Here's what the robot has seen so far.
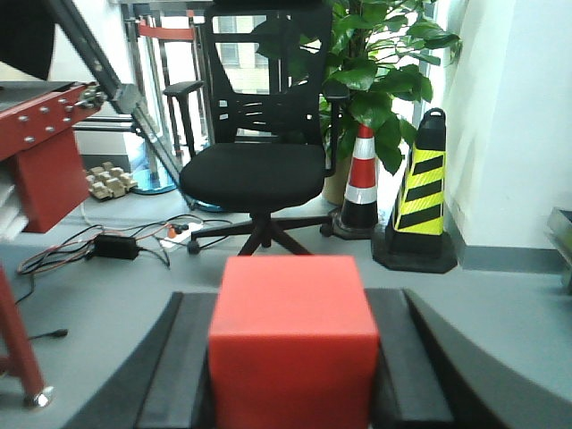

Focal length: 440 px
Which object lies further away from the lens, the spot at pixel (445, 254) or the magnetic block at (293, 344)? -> the spot at pixel (445, 254)
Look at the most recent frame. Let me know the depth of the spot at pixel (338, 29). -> 1.73 metres
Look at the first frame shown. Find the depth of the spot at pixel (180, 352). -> 0.09 metres
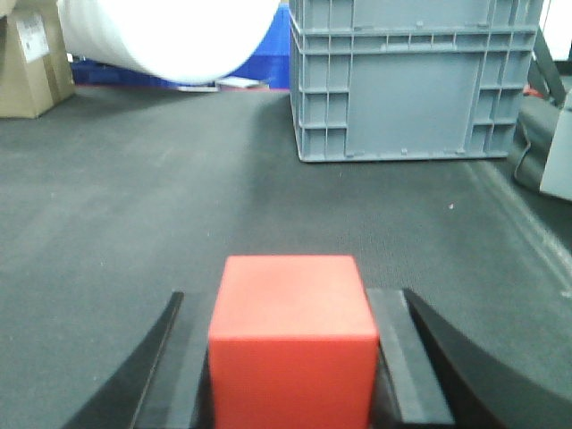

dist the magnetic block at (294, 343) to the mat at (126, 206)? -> 0.67 metres
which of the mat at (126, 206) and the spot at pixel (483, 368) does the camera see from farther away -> the mat at (126, 206)
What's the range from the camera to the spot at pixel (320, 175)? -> 0.81 metres
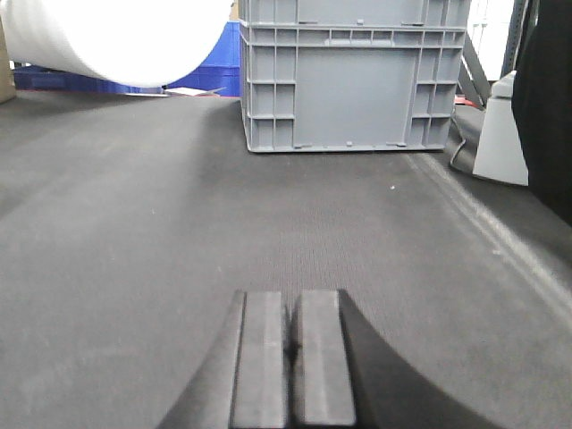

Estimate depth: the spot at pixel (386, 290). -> 0.45 metres
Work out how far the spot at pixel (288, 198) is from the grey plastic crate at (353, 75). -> 0.31 metres
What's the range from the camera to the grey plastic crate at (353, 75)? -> 0.84 metres
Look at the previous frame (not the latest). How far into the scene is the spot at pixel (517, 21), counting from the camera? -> 0.74 metres
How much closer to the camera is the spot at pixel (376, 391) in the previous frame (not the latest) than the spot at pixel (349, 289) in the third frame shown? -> 0.35 metres
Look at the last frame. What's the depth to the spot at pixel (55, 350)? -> 0.36 metres
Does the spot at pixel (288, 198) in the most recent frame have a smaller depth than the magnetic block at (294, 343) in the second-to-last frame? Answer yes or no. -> no
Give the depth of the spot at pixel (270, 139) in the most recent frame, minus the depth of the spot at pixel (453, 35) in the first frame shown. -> -0.98 metres
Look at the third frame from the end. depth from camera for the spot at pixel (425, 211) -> 1.73 metres
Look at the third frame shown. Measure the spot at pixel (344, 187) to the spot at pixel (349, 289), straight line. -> 0.30 metres
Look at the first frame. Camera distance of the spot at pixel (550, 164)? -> 1.54 metres
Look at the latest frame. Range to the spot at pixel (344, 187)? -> 0.73 metres
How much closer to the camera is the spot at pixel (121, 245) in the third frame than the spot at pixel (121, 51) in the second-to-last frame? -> 0.62 metres
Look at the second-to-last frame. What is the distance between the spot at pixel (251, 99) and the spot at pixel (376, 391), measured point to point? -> 1.24 metres
